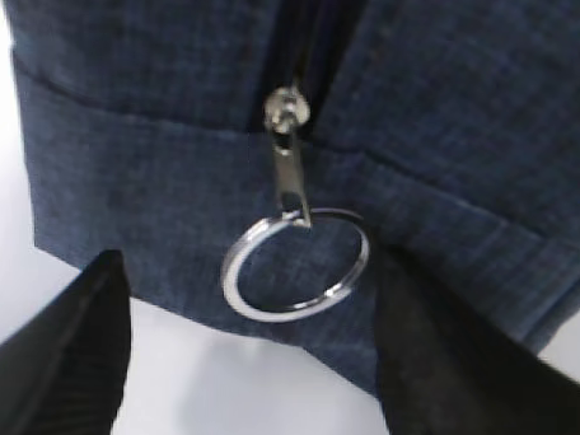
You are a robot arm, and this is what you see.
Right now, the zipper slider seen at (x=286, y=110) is 4.5 cm from the gripper tips.
